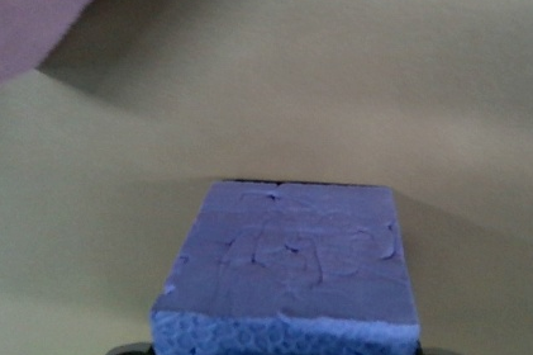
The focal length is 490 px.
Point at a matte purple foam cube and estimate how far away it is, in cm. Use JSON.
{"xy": [284, 316], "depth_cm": 11.0}
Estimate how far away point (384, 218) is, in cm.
14.5
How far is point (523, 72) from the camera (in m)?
0.14
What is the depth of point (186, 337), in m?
0.11
